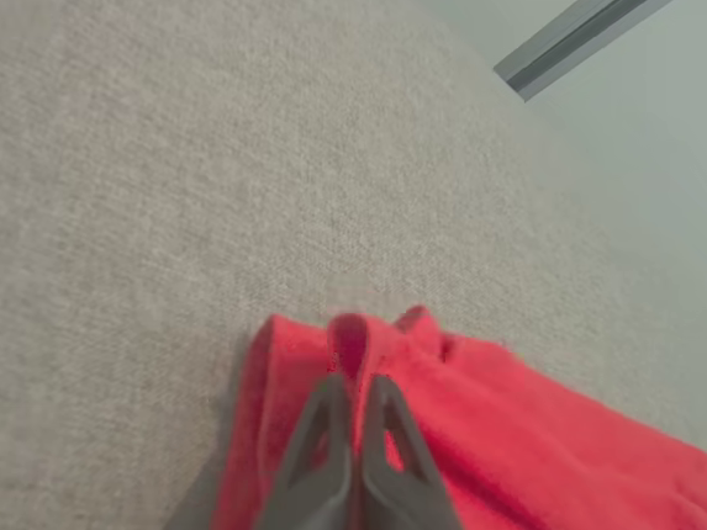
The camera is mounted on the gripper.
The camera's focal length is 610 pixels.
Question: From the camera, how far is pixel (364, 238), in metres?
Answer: Around 0.174 metres.

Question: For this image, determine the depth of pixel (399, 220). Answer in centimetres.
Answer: Roughly 19.0 centimetres from the viewpoint.

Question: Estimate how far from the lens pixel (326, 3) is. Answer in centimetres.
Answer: 22.7 centimetres from the camera.

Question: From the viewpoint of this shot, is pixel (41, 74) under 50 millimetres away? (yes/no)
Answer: No.

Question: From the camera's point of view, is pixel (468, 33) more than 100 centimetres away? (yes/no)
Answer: No.

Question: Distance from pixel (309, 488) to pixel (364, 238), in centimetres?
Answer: 10.4 centimetres

